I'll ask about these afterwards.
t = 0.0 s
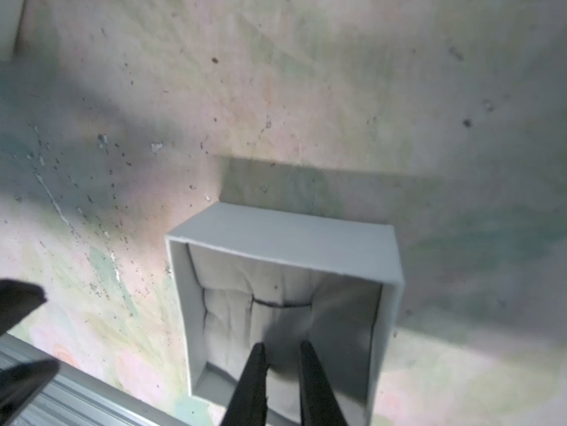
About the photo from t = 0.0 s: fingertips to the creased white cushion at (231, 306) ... 24 millimeters
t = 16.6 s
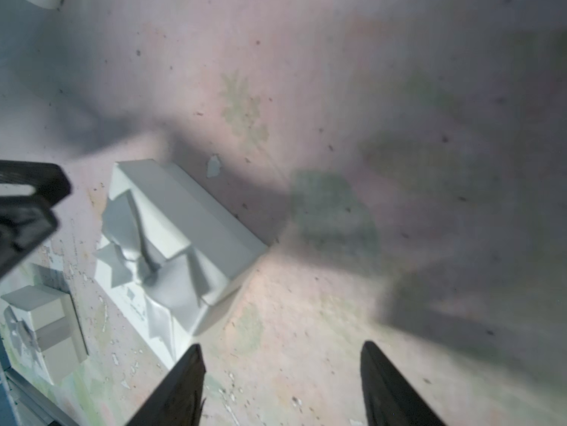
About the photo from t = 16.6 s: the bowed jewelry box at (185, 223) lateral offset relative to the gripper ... left by 38 millimeters
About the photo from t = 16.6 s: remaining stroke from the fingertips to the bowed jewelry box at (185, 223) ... 28 millimeters
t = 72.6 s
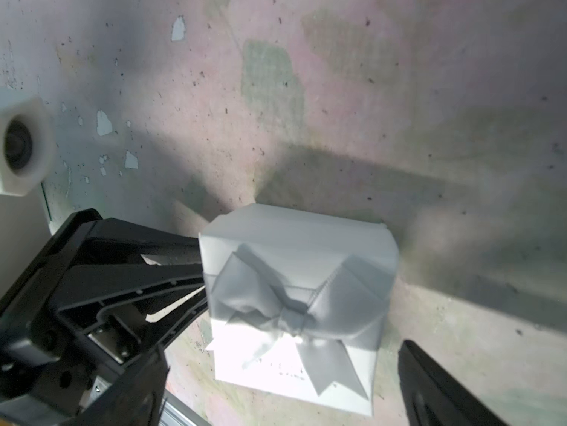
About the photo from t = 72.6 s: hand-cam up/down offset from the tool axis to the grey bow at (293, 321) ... up by 11 millimeters
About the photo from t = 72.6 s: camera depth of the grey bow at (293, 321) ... 94 millimeters
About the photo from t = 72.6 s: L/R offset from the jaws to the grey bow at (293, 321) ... right by 6 millimeters
